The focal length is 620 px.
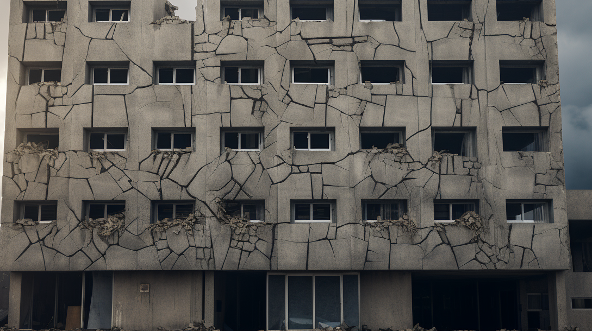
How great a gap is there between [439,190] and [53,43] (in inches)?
669

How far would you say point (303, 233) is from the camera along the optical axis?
24074 mm

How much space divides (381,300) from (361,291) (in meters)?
0.88

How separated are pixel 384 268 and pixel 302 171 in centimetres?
495

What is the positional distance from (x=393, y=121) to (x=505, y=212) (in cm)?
570

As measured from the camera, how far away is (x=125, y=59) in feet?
83.6

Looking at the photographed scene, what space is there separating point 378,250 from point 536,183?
22.8 ft

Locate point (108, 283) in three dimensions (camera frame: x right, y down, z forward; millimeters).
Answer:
(-7538, 4748, 25046)

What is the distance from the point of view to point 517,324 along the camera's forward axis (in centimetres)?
2823

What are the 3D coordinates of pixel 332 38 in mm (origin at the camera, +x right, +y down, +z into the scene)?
(1525, -5258, 25363)

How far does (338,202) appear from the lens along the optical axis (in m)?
24.3

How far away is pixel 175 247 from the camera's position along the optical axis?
2417 centimetres

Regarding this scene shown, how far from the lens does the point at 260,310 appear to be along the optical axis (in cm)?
2887

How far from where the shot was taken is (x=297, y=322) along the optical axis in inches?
953

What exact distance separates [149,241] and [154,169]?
2.85 metres

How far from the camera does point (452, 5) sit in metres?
26.7

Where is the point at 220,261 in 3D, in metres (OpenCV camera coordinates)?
(-2.91, 3.72, 24.11)

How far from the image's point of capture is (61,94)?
2530cm
